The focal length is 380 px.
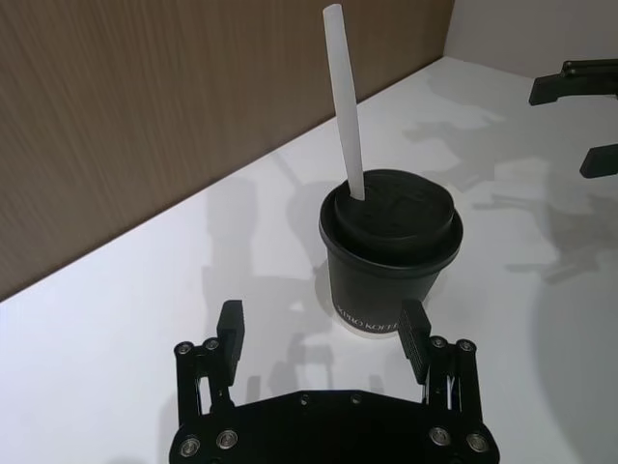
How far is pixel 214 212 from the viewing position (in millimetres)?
397

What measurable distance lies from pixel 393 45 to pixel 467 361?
22.28 inches

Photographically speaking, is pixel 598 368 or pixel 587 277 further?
pixel 587 277

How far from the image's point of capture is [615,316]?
30.7 centimetres

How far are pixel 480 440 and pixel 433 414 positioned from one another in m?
0.016

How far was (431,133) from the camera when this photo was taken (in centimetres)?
53.1

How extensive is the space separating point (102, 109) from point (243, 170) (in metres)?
0.180

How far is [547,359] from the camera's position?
0.913 feet

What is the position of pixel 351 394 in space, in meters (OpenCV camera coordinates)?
(0.016, 0.059, 0.138)

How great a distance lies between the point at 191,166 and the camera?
394 mm

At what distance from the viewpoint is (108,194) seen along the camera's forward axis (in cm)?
33.5

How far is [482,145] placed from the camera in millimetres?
509

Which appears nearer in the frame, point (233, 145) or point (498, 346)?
point (498, 346)

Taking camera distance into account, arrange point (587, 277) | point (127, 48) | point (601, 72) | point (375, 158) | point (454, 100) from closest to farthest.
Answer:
point (601, 72)
point (127, 48)
point (587, 277)
point (375, 158)
point (454, 100)

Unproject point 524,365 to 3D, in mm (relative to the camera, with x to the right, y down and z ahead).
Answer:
(158, 96, 274)

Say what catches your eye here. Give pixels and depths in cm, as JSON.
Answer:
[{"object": "cup", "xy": [392, 256], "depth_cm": 21.7}]

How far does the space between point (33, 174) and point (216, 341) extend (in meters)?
0.222

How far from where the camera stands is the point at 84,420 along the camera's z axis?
240 mm
